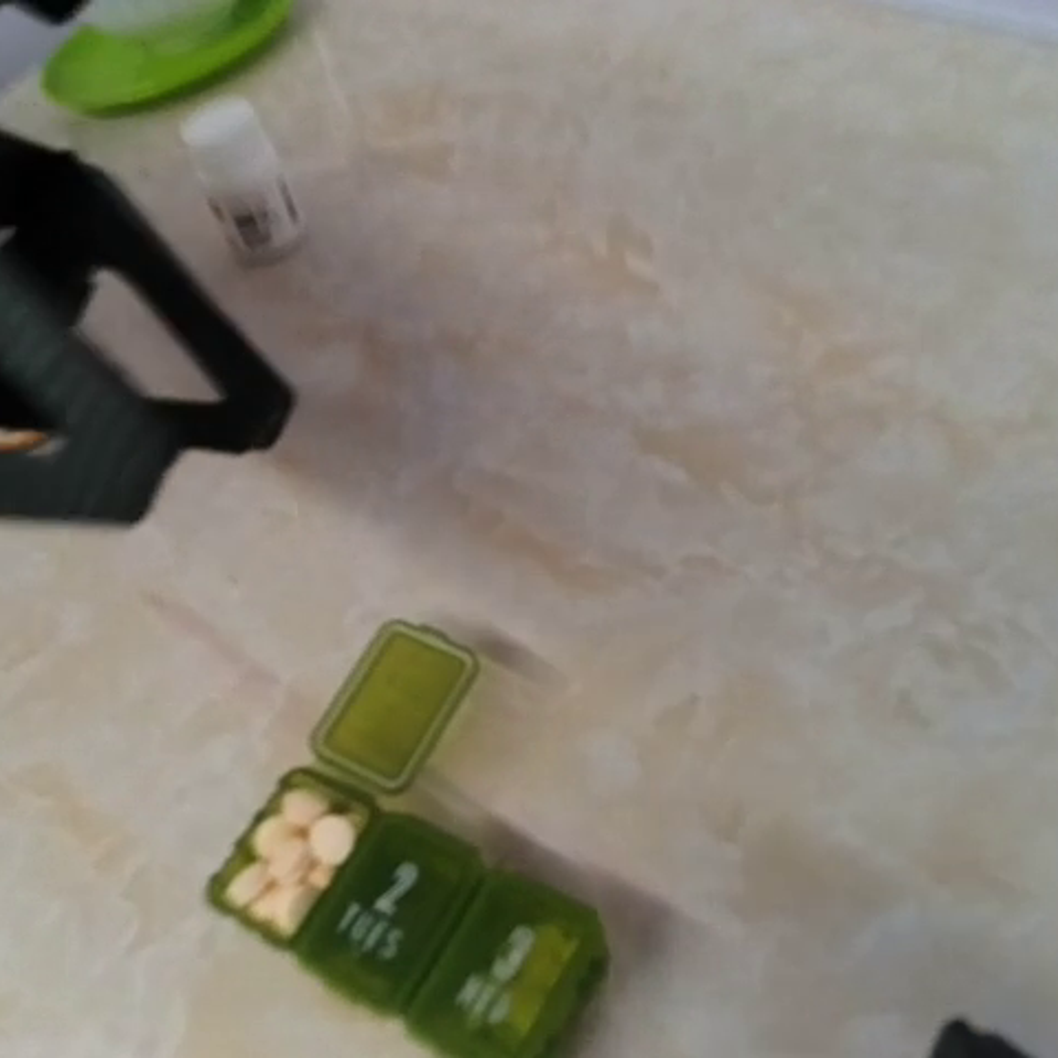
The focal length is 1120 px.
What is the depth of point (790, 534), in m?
0.296
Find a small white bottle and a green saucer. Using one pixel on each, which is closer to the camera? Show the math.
Small white bottle: at (232, 148), depth ≈ 40.7 cm
Green saucer: at (100, 71), depth ≈ 60.0 cm
Depths: 40.7 < 60.0
Closer: small white bottle
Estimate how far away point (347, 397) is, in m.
0.377
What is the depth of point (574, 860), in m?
0.255
